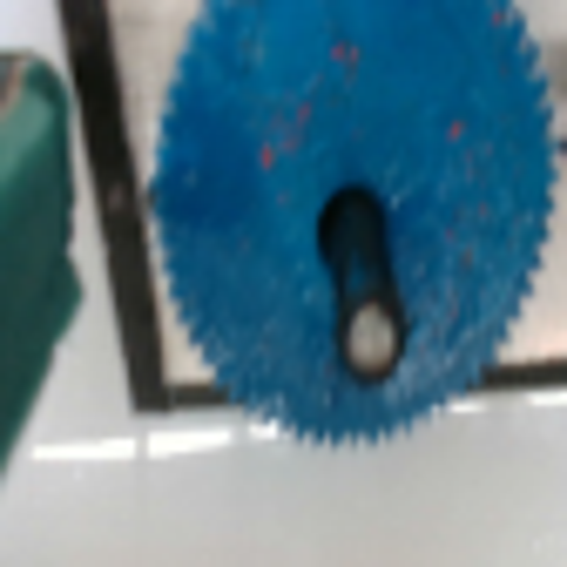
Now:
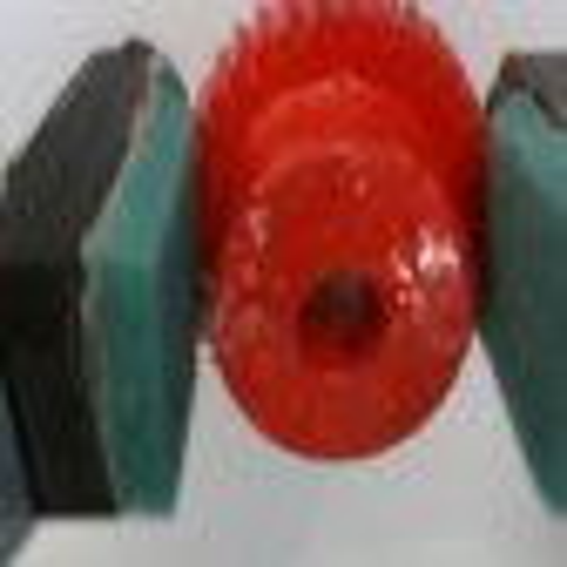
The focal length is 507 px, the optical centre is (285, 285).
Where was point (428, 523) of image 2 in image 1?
[406, 460]
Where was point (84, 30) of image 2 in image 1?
out of view
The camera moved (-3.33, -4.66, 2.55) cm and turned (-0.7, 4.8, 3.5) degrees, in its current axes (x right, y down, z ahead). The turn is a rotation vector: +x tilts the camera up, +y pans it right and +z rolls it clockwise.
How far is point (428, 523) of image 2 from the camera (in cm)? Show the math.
In image 1: (406, 460)
Lens distortion: too large to triangulate
Depth by eye ≈ 30.4 cm
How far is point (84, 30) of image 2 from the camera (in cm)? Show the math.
In image 1: out of view, so can't triangulate
Depth by eye ≈ 21.1 cm
